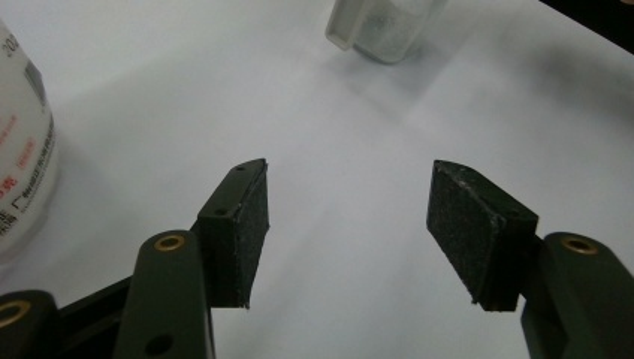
Give me the depth of the surface at x=286, y=60.
=> The surface at x=286, y=60 appears at a camera distance of 23.8 cm.
which is nearer, the surface at x=26, y=123 or the surface at x=302, y=62
=> Of the surface at x=26, y=123 and the surface at x=302, y=62, nearest the camera position is the surface at x=26, y=123.
Find the distance between the surface at x=556, y=168 and the surface at x=79, y=259.
=> Measured point to point, the surface at x=556, y=168 and the surface at x=79, y=259 are 31.3 cm apart.
how far is it the surface at x=278, y=334 to the surface at x=302, y=62
=> The direct distance between the surface at x=278, y=334 and the surface at x=302, y=62 works out to 18.4 cm.
Looking at this photo, what's the depth of the surface at x=556, y=168?
=> In this image, the depth of the surface at x=556, y=168 is roughly 24.8 cm.
